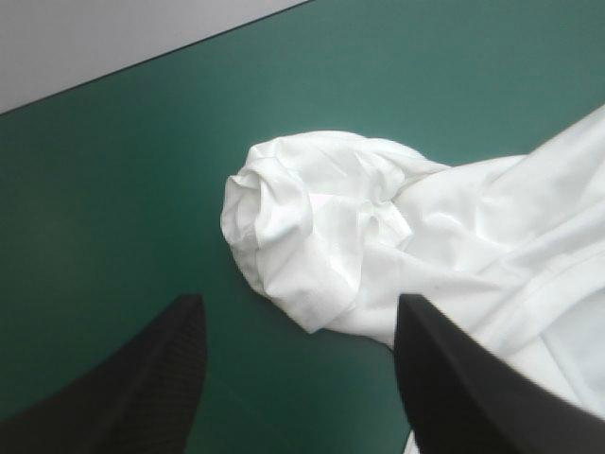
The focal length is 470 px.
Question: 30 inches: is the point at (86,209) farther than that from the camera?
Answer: nope

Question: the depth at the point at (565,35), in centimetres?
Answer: 35.8 centimetres

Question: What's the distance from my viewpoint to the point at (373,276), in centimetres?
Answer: 30.7 centimetres

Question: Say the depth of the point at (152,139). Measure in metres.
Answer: 0.358 metres

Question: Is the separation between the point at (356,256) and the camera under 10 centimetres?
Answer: nope

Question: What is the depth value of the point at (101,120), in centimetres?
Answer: 36.6 centimetres

